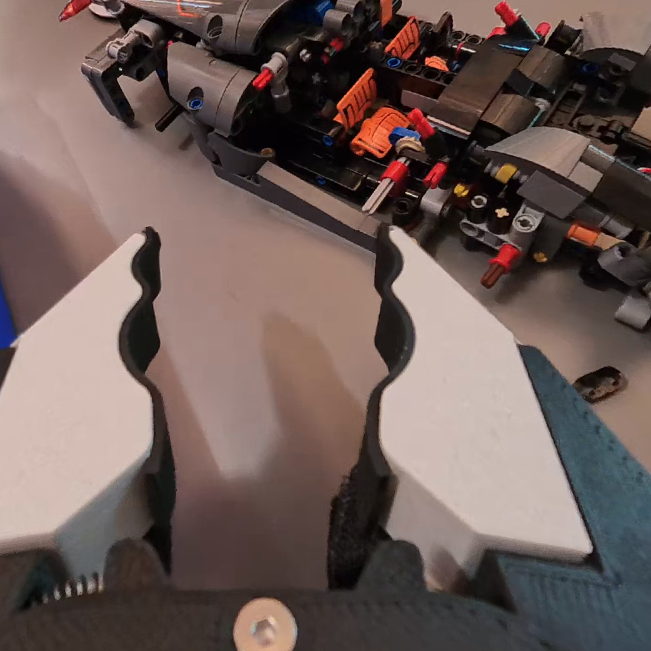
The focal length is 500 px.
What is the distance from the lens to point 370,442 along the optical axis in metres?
0.078

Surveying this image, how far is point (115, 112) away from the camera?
0.233 metres

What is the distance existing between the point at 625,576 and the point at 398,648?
0.030 m

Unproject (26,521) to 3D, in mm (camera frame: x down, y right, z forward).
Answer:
(24, -38, 61)

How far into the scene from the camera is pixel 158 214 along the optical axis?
0.218 meters

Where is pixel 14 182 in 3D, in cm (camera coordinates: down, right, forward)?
(-7.4, -16.1, 23.5)

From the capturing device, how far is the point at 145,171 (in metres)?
0.230

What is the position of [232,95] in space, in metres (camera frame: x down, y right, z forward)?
(-0.088, -0.037, 0.182)

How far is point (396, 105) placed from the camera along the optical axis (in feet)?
0.685

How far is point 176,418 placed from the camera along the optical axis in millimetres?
180

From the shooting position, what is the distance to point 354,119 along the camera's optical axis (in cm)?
19.8

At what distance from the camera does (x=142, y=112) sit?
24.7 centimetres

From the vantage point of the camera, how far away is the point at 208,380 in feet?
0.607

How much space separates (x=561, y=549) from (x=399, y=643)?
0.025 meters
